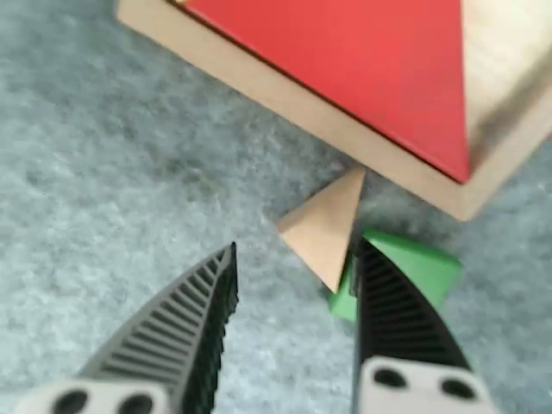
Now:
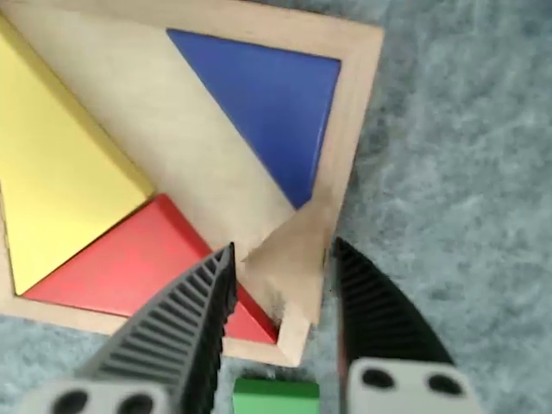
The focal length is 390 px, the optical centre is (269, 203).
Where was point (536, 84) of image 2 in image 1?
out of view
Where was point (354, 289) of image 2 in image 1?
on the gripper
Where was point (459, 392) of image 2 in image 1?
on the gripper
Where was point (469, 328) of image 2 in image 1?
out of view
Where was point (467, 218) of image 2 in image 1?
out of view
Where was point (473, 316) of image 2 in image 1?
out of view
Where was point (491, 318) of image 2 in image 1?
out of view
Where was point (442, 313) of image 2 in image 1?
out of view
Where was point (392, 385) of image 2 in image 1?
on the gripper
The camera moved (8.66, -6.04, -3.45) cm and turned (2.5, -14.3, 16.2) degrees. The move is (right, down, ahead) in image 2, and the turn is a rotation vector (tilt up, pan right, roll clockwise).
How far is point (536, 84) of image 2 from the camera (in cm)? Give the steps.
In image 1: out of view, so can't triangulate
Estimated depth ≈ 10.2 cm
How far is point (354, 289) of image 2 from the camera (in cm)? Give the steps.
In image 1: it moves with the camera, so can't triangulate
Estimated depth ≈ 10.2 cm
